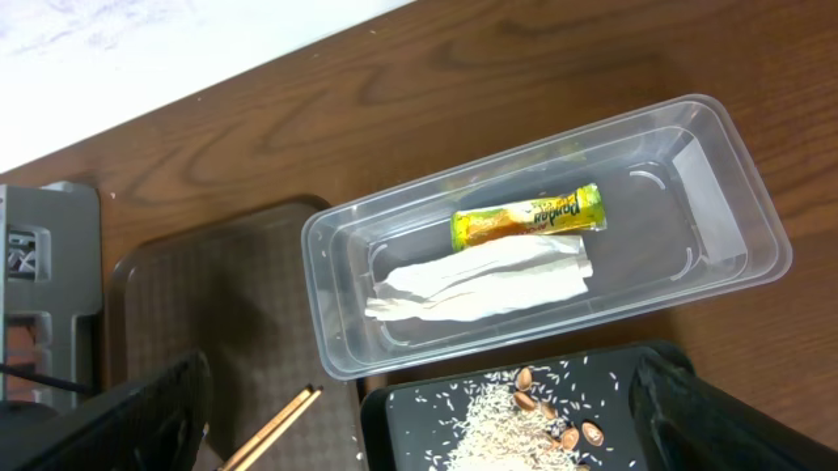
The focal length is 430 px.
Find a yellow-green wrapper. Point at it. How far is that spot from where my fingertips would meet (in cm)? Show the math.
Where the fingertips would meet: pixel (414, 389), depth ~ 9.5 cm
Yellow-green wrapper: pixel (571, 211), depth ~ 36.4 cm
Ahead = object depth - fingertip depth = 36.4 - 9.5 = 26.9 cm
Right of the fingertips ~ 13.4 cm
Down from the fingertips ~ -5.4 cm
Straight-line distance = sqrt(ahead**2 + right**2 + down**2) = sqrt(26.9**2 + 13.4**2 + (-5.4)**2) = 30.5 cm
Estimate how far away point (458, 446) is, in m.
0.38
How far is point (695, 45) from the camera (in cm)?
38.3
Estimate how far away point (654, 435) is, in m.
0.09
